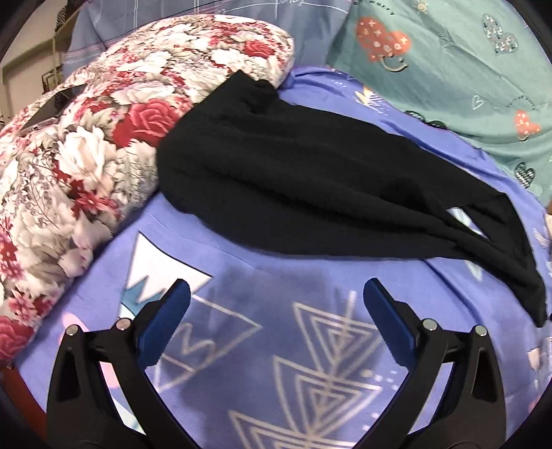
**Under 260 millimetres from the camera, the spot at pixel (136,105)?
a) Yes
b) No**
a) Yes

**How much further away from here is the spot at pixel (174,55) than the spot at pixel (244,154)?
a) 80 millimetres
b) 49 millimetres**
b) 49 millimetres

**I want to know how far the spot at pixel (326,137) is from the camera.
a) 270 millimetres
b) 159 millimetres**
a) 270 millimetres

